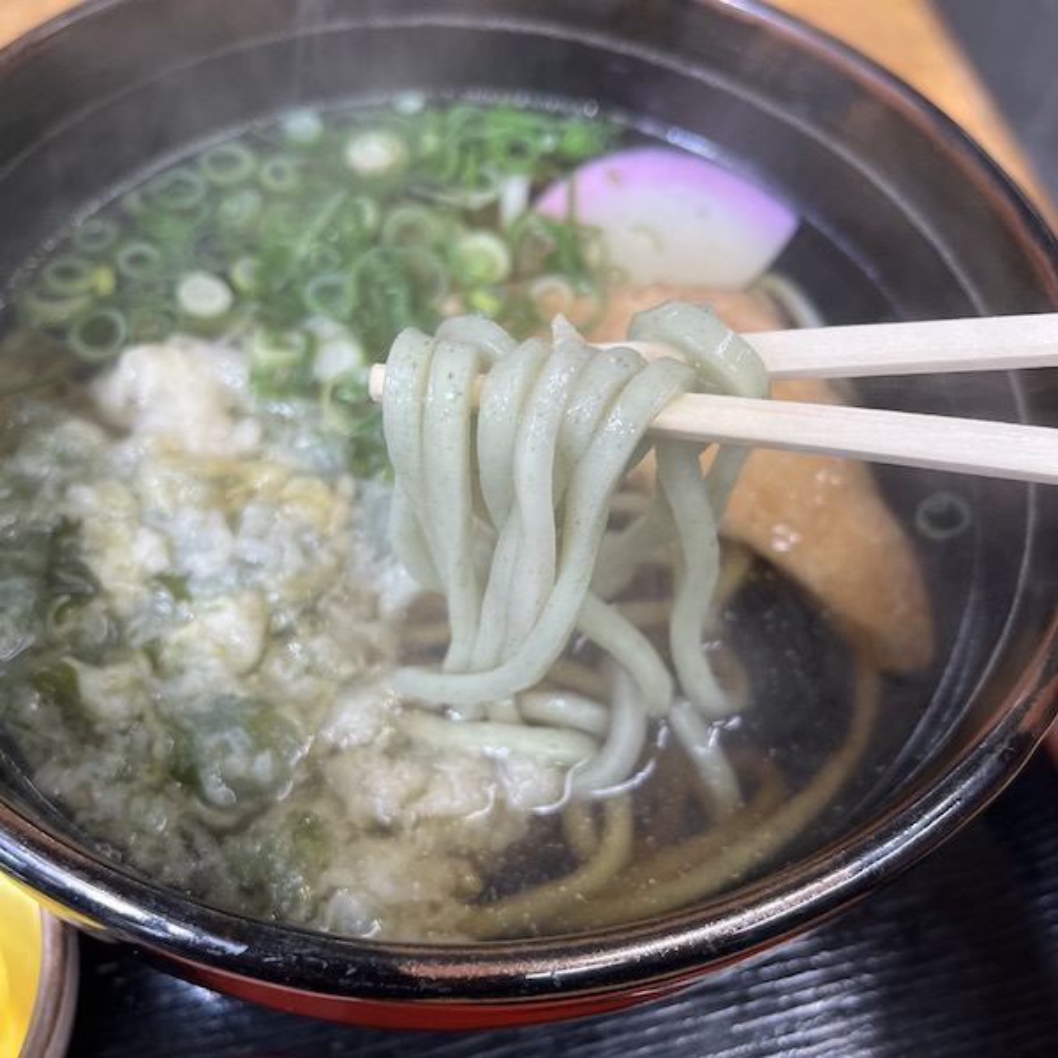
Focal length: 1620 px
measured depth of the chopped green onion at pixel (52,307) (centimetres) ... 28.2
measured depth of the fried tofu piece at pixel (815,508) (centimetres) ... 27.0
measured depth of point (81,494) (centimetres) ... 25.7
